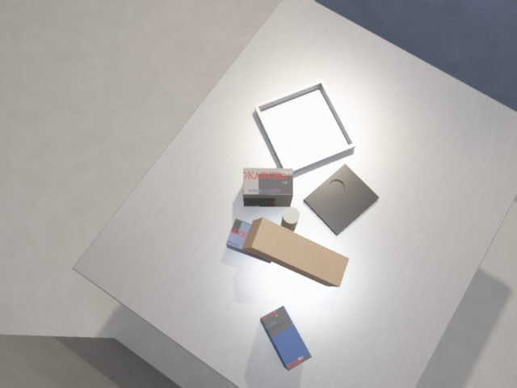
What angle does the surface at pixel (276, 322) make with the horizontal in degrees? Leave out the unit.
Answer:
0
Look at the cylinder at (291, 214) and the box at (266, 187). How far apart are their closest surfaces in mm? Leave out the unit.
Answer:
23
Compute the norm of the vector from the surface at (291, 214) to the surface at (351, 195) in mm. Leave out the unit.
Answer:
149
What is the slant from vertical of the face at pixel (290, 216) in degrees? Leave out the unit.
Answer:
90
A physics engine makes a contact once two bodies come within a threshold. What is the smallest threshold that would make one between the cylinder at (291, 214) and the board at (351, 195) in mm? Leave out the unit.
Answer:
39
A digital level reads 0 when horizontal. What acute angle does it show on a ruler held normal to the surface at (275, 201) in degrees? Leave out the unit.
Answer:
0
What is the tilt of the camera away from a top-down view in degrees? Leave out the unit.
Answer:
17
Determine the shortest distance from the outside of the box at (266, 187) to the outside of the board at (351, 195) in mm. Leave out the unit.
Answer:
22
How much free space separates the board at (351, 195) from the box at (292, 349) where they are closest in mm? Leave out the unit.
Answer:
164
